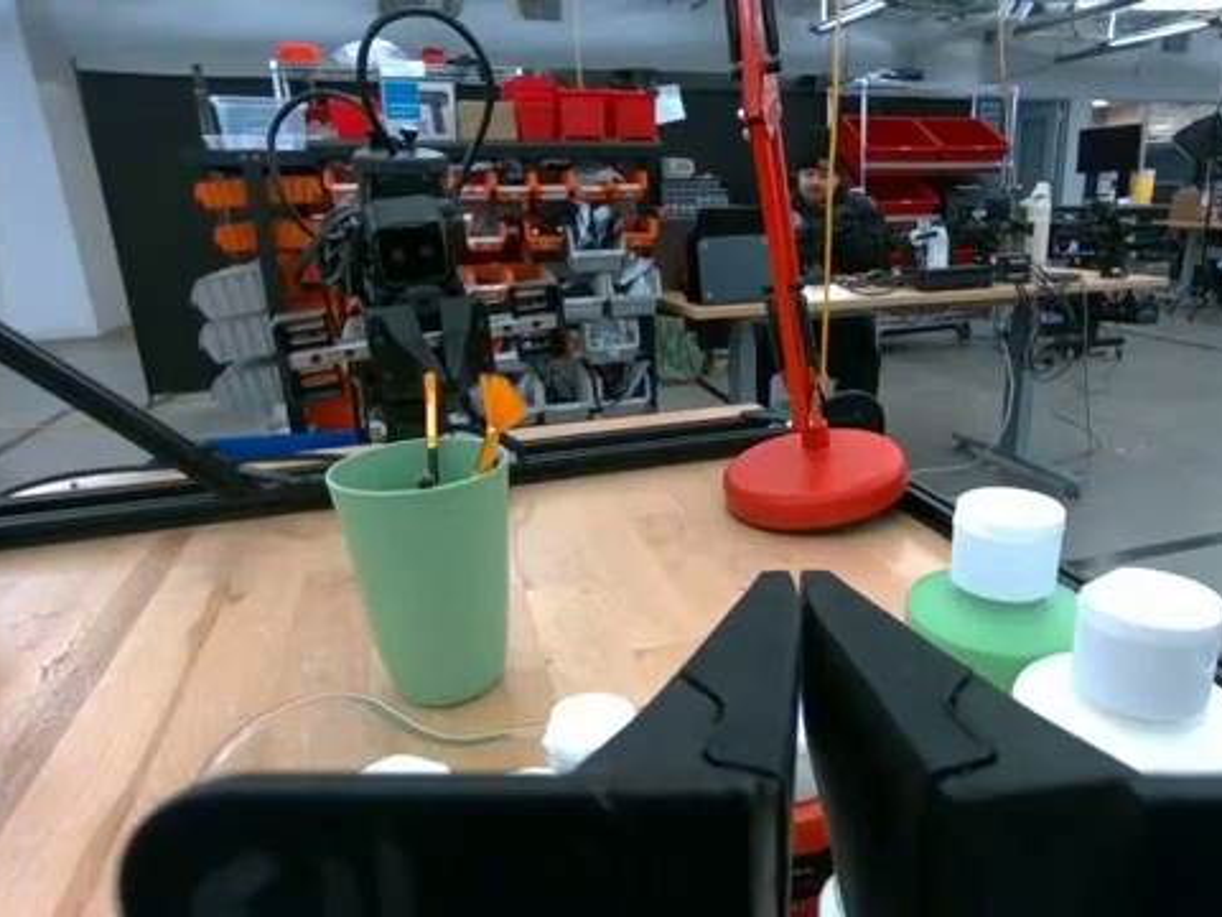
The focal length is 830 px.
> On a centred gripper, which side is a bumper pad against the red lamp least needed, left or right?
Left
> Is it false that the green cup is bigger than the white cap at (x=1151, y=620) in real life?
No
> When swapping the green cup and the red lamp, which object travels toward the right of the frame: the green cup or the red lamp?
The green cup
> Is the green cup's center x pixel coordinate less than the white cap at (x=1151, y=620)'s?
Yes
> In a smallest-to-largest lineup, would putting the white cap at (x=1151, y=620) after the green cup be a mistake?
Yes
> Cropping away the lower part of the picture bit by bit, which of the red lamp or the white cap at (x=1151, y=620) is the last to remain?
The red lamp
